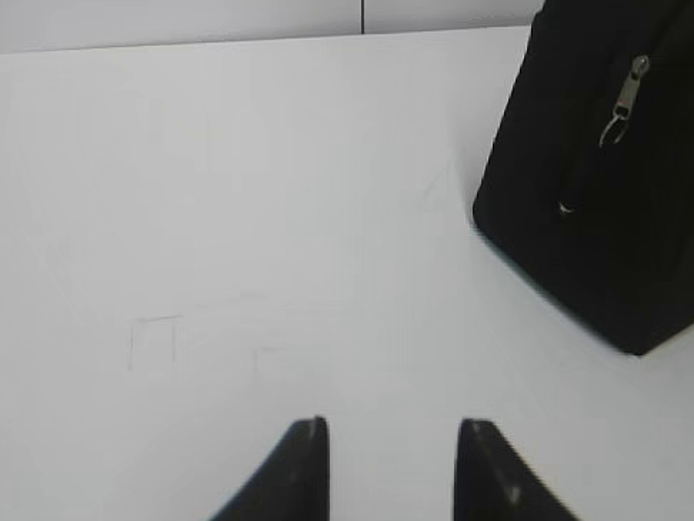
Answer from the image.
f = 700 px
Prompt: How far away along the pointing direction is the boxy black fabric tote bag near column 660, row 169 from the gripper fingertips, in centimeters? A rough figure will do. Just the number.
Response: 24

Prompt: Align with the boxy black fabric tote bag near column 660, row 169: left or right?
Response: right

